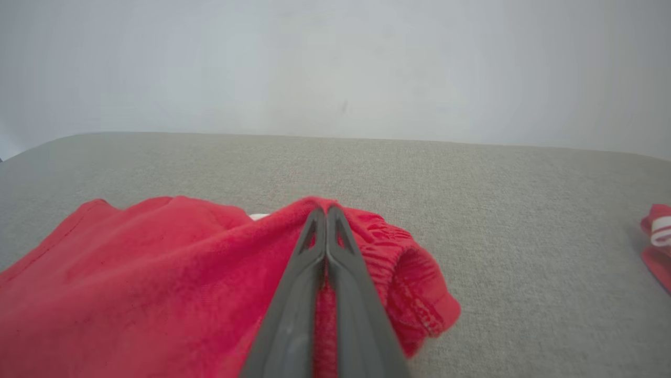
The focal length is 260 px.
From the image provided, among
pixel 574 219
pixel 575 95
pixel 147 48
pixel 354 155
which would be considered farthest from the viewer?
pixel 147 48

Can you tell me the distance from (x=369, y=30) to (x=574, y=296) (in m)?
0.462

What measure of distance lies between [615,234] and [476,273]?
12.6cm

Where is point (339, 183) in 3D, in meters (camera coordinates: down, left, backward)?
(-0.026, -0.003, -0.254)

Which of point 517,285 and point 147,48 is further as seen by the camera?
point 147,48

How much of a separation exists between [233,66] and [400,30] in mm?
325

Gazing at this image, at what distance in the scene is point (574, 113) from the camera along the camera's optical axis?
1.413ft

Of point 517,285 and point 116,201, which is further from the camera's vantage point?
point 116,201

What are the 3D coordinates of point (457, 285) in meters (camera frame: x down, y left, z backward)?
(0.047, -0.075, -0.160)

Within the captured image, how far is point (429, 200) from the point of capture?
0.228 m

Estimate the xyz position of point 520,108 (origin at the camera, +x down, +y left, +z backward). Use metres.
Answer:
(-0.178, -0.324, -0.447)

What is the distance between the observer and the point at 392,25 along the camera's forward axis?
421 millimetres

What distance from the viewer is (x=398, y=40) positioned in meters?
0.431

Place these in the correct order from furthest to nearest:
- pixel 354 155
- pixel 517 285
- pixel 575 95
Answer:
pixel 575 95
pixel 354 155
pixel 517 285

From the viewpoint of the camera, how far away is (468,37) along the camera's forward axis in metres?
0.406

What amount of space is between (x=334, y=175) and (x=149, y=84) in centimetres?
56.7

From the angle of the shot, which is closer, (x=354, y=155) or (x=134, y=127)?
(x=354, y=155)

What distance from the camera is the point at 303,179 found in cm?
26.2

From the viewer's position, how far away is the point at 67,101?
2.028 feet

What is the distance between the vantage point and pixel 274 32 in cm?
46.4

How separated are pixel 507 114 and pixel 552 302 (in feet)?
1.384

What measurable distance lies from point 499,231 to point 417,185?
8.2 centimetres

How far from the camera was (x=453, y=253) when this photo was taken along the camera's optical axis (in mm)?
180
